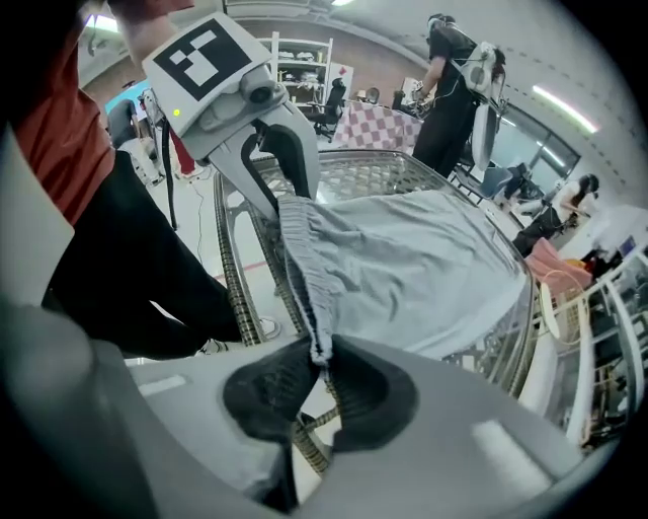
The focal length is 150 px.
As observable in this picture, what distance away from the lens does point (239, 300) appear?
144 mm

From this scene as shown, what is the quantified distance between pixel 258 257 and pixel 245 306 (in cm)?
83.8

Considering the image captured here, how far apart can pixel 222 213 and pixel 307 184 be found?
0.510 ft

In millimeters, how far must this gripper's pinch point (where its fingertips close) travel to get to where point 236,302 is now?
94

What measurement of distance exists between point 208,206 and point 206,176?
0.639m

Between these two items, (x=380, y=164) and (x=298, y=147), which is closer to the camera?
(x=298, y=147)

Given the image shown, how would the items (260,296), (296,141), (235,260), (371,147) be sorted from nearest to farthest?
(296,141)
(235,260)
(260,296)
(371,147)

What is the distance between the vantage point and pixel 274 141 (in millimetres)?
137

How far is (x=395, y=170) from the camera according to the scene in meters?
0.385

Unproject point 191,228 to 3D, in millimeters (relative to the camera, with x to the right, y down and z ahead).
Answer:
(-1066, -243, 976)

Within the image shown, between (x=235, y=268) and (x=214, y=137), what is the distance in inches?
5.39

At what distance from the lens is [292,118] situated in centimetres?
10.7

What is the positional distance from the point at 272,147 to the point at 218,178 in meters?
0.194

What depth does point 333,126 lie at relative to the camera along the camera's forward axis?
8.688ft

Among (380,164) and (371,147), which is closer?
(380,164)

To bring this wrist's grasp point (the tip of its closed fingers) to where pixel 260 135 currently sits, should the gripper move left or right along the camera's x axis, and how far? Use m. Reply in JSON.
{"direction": "left", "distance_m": 0.061}

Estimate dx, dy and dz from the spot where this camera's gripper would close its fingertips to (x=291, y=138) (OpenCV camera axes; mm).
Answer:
(-26, -168, 15)

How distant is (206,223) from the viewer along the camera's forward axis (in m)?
1.020

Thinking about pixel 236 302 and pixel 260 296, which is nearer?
pixel 236 302

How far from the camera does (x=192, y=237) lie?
36.76 inches

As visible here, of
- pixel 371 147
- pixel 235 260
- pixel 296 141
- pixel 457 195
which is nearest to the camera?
pixel 296 141

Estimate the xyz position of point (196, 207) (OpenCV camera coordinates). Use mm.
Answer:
(-1163, -468, 1101)

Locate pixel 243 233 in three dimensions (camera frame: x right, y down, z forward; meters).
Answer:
(-0.580, -0.180, 0.997)

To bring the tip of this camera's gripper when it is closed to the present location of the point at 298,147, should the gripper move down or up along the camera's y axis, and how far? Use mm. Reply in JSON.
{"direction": "up", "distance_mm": 159}

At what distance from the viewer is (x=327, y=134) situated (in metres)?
2.428

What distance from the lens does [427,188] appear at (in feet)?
1.165

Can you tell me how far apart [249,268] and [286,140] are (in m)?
0.866
